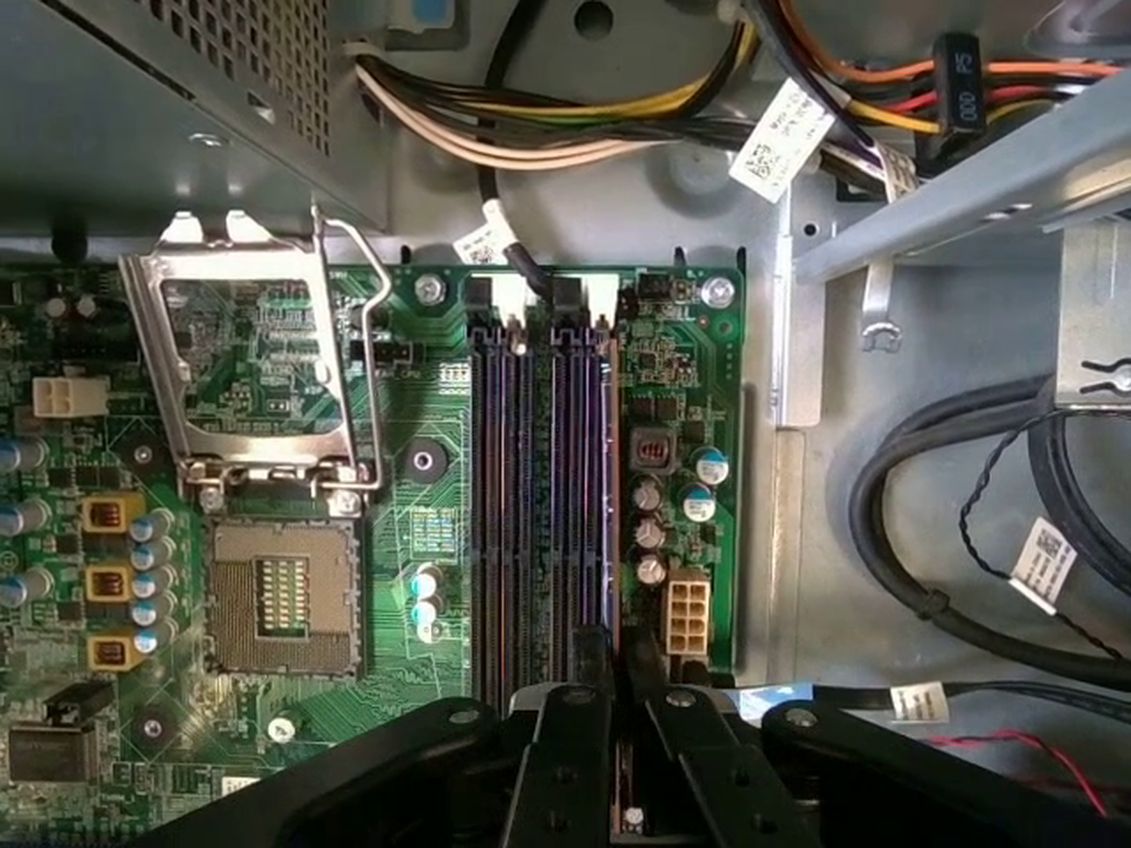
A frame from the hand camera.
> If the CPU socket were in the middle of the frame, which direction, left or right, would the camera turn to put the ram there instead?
Right.
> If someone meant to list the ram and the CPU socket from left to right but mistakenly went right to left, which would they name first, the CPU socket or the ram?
The ram.
